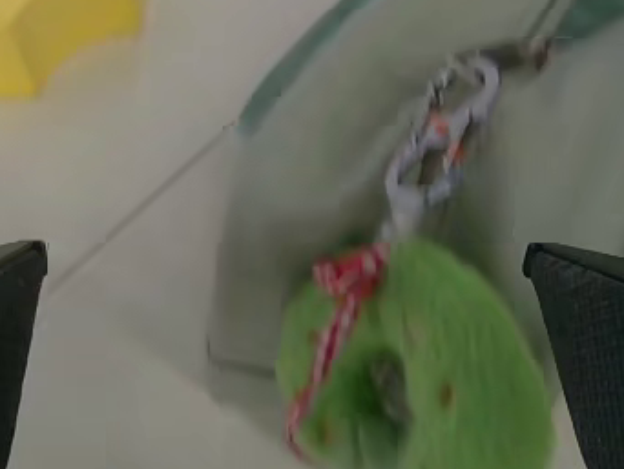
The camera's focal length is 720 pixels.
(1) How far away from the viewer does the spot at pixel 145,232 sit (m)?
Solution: around 0.312 m
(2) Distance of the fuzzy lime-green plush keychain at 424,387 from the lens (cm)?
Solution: around 12.1 cm
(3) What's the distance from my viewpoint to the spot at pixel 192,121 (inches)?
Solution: around 13.8 in
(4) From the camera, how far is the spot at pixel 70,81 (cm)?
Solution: around 36.4 cm
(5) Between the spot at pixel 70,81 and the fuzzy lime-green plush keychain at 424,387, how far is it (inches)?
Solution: around 11.9 in
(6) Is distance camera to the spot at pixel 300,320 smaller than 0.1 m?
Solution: no
